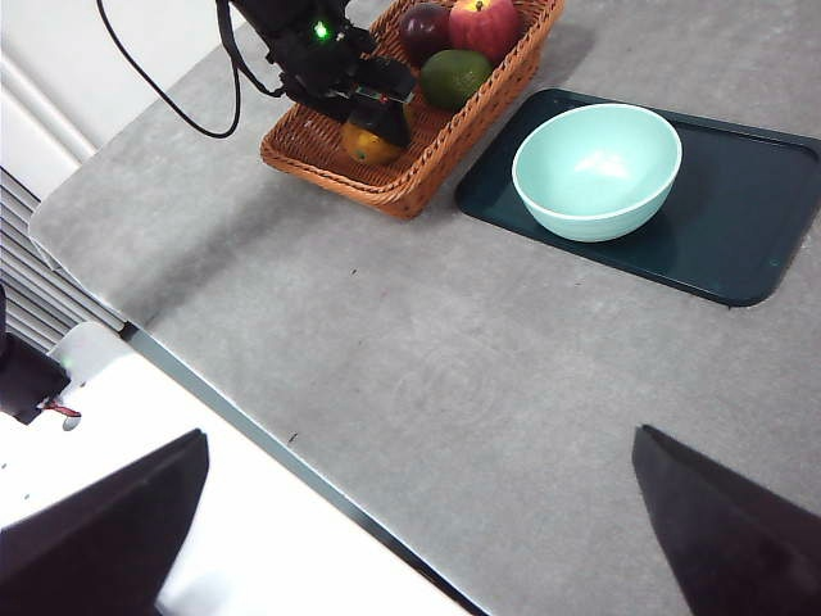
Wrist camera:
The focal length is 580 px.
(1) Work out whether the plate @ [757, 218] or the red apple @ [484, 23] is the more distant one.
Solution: The red apple
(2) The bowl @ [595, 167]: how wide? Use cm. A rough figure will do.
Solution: Roughly 12 cm
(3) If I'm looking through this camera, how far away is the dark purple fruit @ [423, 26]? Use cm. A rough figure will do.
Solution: Roughly 59 cm
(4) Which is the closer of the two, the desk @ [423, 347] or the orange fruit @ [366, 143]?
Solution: The desk
